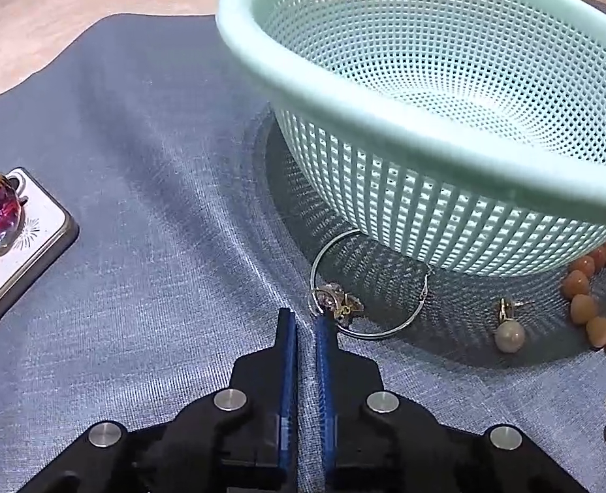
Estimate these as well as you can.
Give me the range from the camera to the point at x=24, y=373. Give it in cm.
It's roughly 12.6 cm from the lens.

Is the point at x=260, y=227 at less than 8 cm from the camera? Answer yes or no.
No.

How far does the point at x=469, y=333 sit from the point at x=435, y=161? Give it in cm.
It's about 8.0 cm.

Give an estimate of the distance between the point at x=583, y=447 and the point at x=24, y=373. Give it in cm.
Estimated: 20.8 cm.

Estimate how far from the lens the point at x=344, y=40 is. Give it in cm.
I'd estimate 19.7 cm.

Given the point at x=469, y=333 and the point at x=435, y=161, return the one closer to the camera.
The point at x=435, y=161, by the look of it.

